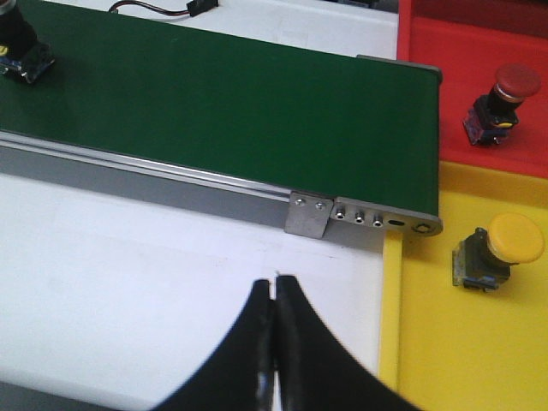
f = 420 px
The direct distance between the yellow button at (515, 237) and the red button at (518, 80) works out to 15.6 cm.
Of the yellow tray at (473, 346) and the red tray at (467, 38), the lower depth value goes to the yellow tray.
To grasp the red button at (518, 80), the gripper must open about 3.6 cm.
